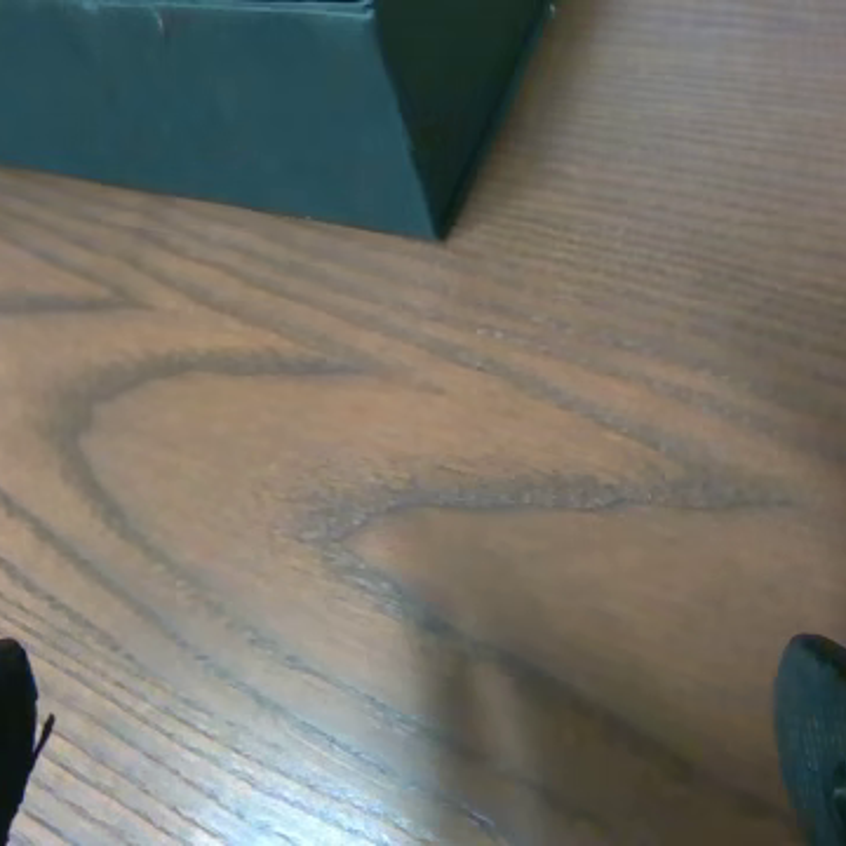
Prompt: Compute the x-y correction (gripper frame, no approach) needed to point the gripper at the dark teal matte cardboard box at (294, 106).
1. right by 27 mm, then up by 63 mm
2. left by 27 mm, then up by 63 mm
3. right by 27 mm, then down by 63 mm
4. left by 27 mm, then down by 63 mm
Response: 2

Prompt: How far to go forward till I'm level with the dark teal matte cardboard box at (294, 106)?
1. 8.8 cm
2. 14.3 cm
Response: 2

